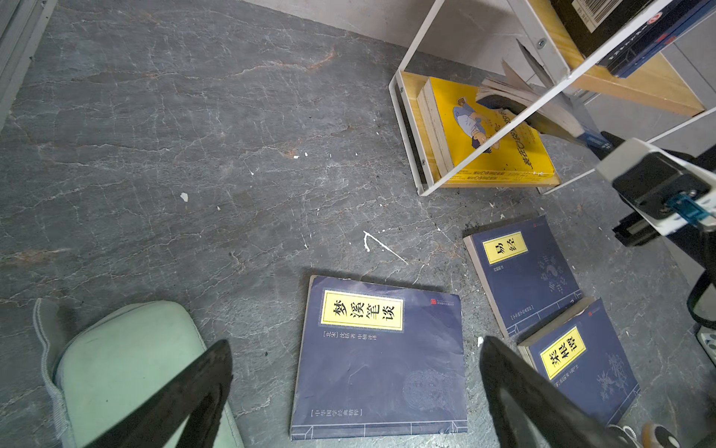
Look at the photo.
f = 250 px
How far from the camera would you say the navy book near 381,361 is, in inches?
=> 10.1 in
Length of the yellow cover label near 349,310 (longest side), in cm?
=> 9.1 cm
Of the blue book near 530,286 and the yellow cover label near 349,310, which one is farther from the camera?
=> The blue book
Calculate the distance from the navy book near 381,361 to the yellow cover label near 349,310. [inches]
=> 2.3 in
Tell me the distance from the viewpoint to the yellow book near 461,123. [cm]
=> 36.1 cm
